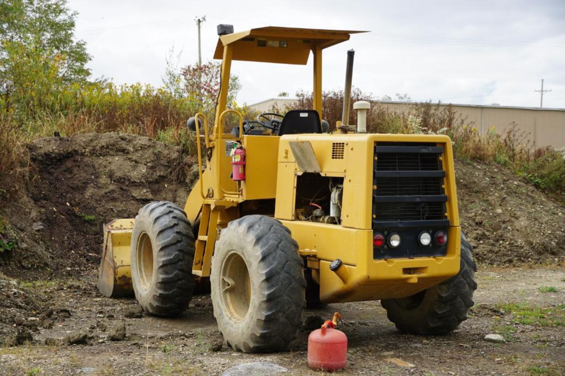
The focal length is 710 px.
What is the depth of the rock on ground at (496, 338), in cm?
644.9
